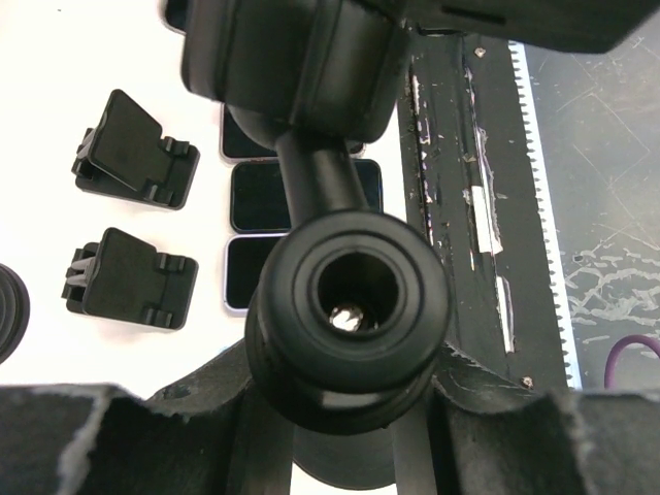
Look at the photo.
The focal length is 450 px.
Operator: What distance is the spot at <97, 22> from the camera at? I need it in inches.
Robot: 20.3 in
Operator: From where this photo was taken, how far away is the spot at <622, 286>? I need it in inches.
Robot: 16.5 in
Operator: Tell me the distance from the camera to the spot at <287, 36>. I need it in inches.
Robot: 4.8 in
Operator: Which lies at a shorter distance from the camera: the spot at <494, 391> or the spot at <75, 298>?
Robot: the spot at <494, 391>
